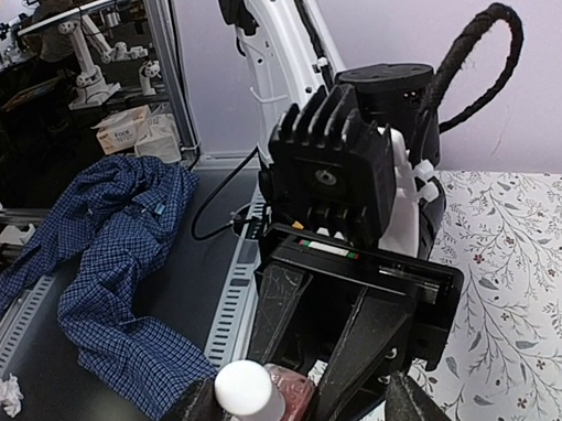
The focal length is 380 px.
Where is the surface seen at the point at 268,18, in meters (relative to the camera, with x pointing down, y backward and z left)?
(-0.168, -0.301, 0.012)

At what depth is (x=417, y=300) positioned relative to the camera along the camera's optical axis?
0.488 ft

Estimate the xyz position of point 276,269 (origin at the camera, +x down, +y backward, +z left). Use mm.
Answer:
(26, -162, 2)

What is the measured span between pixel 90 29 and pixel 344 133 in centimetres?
126.4

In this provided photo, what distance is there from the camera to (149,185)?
70.9cm

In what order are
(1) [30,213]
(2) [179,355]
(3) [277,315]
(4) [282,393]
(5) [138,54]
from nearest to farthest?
(4) [282,393] → (3) [277,315] → (2) [179,355] → (1) [30,213] → (5) [138,54]

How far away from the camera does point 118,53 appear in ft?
3.554

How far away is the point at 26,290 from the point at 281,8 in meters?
0.645

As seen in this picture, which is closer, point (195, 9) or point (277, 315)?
point (277, 315)

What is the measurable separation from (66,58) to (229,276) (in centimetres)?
293.6

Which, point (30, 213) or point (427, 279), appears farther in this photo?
point (30, 213)

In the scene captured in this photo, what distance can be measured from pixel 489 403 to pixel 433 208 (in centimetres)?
30.1

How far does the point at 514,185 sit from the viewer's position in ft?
2.090

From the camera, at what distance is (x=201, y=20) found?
633mm

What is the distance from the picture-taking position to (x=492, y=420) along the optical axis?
1.116 ft

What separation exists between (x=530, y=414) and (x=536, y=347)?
9.8 centimetres

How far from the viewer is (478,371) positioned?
391 mm

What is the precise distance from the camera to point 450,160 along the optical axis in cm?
75.0

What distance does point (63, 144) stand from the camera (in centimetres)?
277.1

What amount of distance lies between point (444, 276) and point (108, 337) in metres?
0.424

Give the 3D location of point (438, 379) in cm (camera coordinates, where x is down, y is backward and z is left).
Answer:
(20.6, -39.6, -18.8)

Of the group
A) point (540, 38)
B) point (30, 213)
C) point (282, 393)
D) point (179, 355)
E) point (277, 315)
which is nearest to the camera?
point (282, 393)

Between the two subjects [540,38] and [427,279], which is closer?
[427,279]
